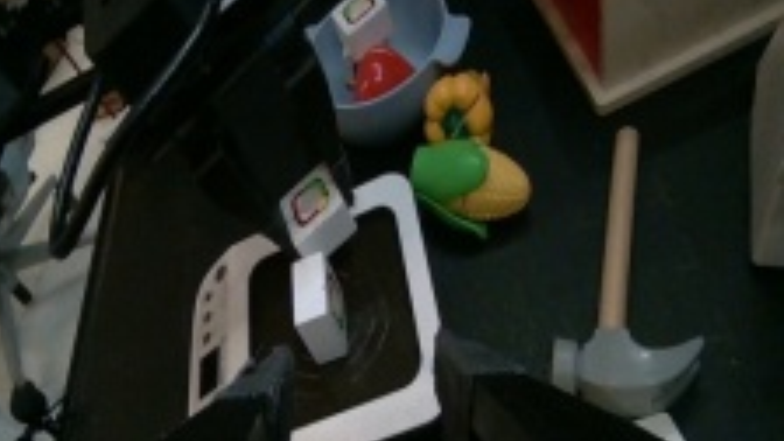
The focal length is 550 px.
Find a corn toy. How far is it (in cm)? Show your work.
Pixel: (467, 183)
Opposite edges: (409, 178), (488, 147)
Apparent span = √((488 - 409)² + (178 - 147)²) = 85 px
Physical span ≈ 5.4 cm
Depth = focal length · physical span / apparent span = 550 · 5.4 / 85 = 34.9 cm
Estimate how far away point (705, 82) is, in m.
0.371
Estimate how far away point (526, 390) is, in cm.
11.0
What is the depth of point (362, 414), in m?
0.321
